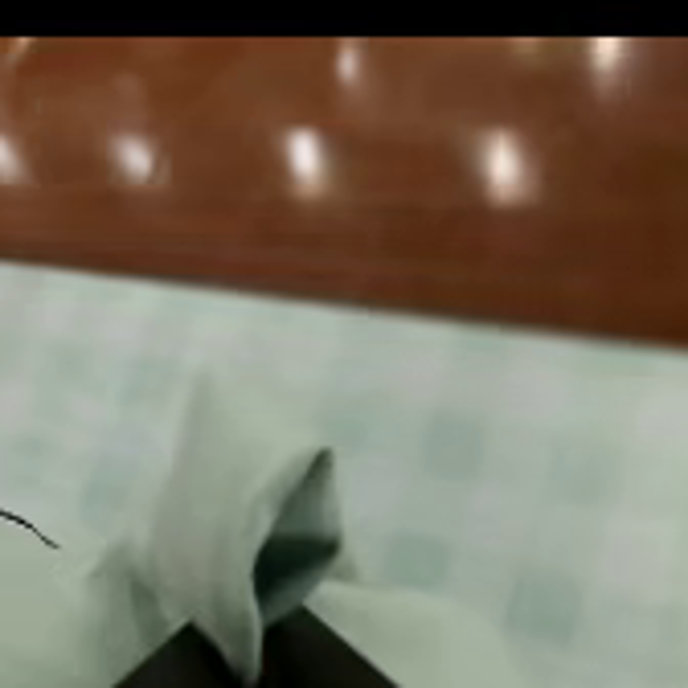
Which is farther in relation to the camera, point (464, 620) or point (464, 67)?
point (464, 67)

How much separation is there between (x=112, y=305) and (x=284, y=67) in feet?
0.766

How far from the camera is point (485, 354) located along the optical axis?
0.585 metres

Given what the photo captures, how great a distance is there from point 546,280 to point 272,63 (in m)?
0.306

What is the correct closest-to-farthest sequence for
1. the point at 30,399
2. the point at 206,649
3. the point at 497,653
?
the point at 206,649, the point at 497,653, the point at 30,399

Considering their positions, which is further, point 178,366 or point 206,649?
point 178,366

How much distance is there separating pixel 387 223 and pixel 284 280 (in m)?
0.080

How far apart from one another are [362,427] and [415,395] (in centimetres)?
3.8

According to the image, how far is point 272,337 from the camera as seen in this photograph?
25.05 inches

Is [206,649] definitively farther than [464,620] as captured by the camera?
No

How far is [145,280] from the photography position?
707 mm

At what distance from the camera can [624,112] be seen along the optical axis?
0.640 metres

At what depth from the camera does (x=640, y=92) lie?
64.1 cm

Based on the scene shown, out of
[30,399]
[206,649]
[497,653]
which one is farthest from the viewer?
[30,399]

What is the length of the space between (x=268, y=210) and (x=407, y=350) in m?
0.172

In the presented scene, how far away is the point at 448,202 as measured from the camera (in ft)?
2.146

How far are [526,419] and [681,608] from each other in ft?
0.431

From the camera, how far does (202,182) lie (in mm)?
736

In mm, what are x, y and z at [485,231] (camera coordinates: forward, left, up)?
(634, -91, 72)

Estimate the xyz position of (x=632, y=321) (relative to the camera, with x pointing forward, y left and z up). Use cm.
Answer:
(57.1, -16.6, 1.2)

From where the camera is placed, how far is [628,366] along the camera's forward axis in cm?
55.4

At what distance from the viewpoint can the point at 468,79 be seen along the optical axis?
0.695 metres

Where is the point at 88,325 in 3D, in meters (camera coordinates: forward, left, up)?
(0.697, 0.193, 0.015)
